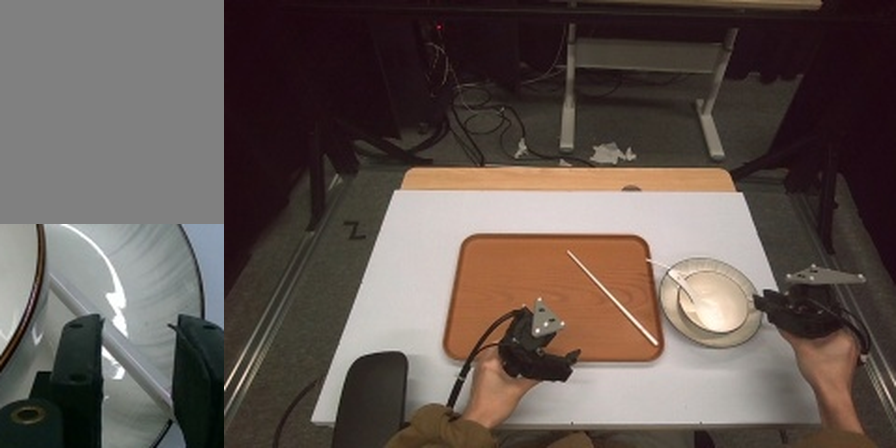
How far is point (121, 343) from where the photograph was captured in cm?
15.9

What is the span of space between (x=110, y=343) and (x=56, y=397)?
0.085 metres

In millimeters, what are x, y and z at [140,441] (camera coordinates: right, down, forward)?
(9, 34, 136)

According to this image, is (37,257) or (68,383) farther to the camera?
(37,257)

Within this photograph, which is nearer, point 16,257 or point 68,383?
point 68,383

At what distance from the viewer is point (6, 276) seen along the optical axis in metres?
0.146

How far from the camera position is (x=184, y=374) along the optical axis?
0.092 meters

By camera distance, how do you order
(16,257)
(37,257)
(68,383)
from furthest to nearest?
(16,257), (37,257), (68,383)

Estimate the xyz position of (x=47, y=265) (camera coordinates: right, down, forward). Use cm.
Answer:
(-1.7, -1.8, 10.7)

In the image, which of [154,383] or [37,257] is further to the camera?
[154,383]

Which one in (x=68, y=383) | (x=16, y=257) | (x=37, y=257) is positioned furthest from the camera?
(x=16, y=257)

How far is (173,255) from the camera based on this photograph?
16.6 centimetres

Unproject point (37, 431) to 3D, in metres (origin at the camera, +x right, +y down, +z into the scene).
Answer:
(-0.012, 0.015, 0.066)

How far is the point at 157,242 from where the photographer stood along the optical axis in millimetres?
172

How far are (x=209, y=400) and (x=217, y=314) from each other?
0.118 metres

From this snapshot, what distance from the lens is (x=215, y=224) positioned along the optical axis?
0.695 ft

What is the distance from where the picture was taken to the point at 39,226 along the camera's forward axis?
108mm

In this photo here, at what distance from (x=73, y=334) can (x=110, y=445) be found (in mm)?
62

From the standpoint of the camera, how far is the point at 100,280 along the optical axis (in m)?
0.179

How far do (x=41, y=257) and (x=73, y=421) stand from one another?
4.7cm

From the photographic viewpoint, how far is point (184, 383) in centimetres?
9.2

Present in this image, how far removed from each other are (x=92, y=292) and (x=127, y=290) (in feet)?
0.049
